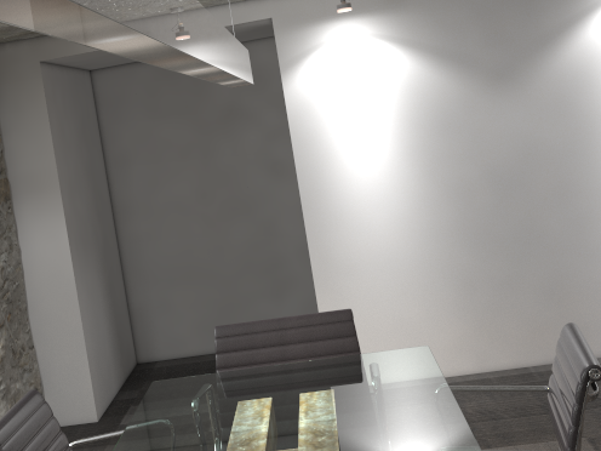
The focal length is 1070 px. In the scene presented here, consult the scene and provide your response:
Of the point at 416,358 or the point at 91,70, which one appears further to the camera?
the point at 91,70

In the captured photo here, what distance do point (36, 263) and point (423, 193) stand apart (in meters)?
2.13

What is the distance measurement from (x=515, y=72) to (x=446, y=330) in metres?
1.41

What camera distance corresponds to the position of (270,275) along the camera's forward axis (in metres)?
7.23

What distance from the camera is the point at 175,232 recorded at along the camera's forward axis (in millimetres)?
7201

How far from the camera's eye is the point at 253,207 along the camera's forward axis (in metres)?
7.18

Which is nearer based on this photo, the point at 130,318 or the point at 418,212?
the point at 418,212

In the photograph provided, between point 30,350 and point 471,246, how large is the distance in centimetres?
243

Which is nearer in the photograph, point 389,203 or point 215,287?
point 389,203

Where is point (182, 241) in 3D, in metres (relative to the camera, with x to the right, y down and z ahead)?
(-0.79, 0.11, 7.21)

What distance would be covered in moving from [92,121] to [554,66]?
295cm

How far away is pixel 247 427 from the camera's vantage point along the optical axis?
291 cm

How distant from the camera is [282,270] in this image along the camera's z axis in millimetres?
7223

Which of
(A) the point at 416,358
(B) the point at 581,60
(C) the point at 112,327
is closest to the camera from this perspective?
(A) the point at 416,358

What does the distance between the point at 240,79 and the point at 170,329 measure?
4579mm

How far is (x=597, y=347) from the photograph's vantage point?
587 cm

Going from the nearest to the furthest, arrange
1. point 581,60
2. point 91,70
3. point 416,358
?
point 416,358 → point 581,60 → point 91,70

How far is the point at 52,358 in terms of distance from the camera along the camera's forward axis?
5908mm

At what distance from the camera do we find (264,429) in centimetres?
287

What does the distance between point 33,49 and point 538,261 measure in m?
2.93

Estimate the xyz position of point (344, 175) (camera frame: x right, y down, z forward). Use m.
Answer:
(0.23, -0.27, 5.79)

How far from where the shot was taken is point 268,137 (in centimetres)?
713

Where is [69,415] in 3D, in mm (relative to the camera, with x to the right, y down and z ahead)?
(-1278, 1051, 5942)
